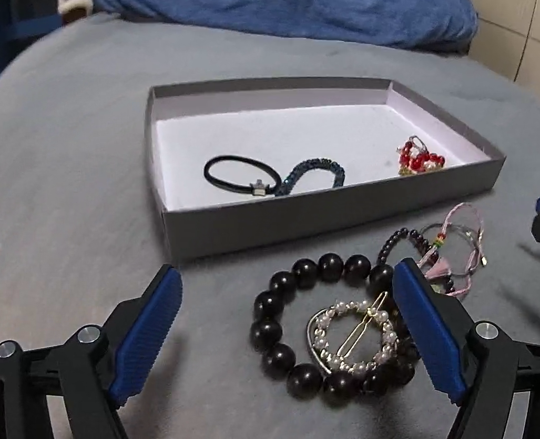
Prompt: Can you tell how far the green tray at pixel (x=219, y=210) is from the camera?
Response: Not in frame.

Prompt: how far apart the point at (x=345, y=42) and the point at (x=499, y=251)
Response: 30.3 inches.

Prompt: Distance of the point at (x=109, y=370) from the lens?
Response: 2.6 inches.

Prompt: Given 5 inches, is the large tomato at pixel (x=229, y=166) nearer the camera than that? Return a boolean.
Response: Not in view.

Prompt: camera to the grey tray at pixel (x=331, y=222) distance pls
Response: 7.6 inches.

